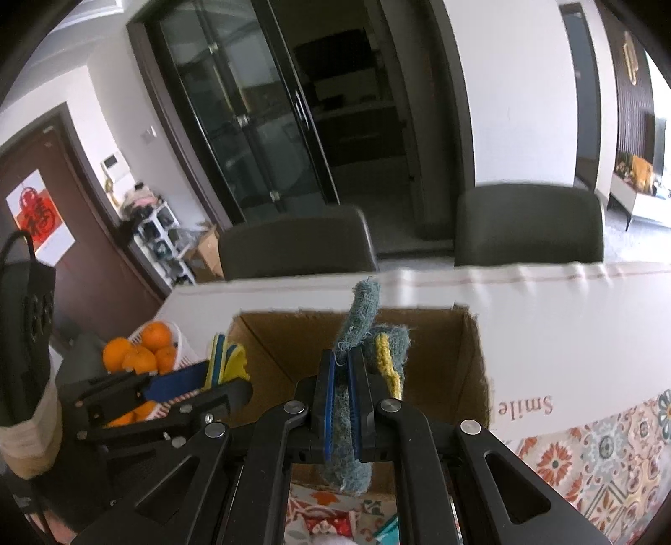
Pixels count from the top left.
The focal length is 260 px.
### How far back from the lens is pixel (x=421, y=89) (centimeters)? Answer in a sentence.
In this image, the depth of pixel (x=421, y=89) is roughly 94.8 centimeters.

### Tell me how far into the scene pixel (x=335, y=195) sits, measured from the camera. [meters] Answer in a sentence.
From the lens, pixel (x=335, y=195) is about 1.385 meters away.

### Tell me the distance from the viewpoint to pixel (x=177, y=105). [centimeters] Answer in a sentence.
The camera sees pixel (x=177, y=105) at a depth of 102.2 centimeters.

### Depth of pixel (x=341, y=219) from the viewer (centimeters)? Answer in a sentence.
Pixel (x=341, y=219) lies at roughly 46.1 centimeters from the camera.

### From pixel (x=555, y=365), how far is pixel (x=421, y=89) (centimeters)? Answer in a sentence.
Taking depth into account, pixel (x=555, y=365) and pixel (x=421, y=89) are 130.0 centimeters apart.

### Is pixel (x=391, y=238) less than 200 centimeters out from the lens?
Yes.

